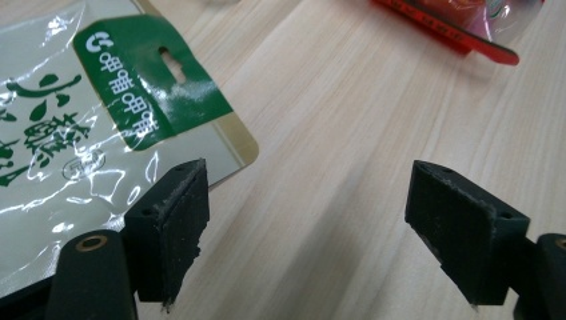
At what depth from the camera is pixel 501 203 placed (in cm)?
6.8

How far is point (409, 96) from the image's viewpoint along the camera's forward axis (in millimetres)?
157

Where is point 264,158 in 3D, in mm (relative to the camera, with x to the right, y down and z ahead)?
(-9, -1, 137)

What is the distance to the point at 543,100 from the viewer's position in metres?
0.163

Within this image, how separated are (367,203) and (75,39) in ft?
0.525

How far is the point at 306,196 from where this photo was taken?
0.429 feet

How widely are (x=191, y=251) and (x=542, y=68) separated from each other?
0.719 feet

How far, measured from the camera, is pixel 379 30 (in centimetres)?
17.6

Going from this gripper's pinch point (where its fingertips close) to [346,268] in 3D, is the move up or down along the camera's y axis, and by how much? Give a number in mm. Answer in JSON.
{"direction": "down", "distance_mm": 37}

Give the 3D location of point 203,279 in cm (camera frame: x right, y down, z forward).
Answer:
(-3.1, 4.7, 11.4)

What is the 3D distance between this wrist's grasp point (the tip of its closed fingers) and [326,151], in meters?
0.031

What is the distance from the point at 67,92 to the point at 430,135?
0.575 feet

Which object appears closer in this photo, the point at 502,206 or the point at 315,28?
the point at 502,206

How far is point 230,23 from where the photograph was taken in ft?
0.554

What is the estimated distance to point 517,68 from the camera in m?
0.172

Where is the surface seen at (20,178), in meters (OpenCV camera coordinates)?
(-0.106, 0.007, 0.116)

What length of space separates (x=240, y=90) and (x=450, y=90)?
116mm

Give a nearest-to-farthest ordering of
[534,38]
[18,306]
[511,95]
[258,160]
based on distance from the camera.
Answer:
[18,306]
[258,160]
[511,95]
[534,38]

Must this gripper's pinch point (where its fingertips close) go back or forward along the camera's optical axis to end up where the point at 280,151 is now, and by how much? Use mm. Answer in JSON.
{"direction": "forward", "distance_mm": 25}

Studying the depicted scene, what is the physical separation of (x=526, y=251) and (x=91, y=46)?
18.1 centimetres

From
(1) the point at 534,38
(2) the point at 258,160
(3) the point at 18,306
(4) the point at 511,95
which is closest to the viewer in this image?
(3) the point at 18,306

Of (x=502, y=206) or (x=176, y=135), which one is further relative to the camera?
(x=176, y=135)

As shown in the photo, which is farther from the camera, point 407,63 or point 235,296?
point 407,63

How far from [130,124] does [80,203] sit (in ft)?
0.125

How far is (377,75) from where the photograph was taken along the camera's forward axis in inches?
6.37

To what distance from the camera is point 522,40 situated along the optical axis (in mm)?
181

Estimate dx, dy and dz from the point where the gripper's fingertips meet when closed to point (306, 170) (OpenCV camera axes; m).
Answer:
(0.001, -0.003, 0.022)
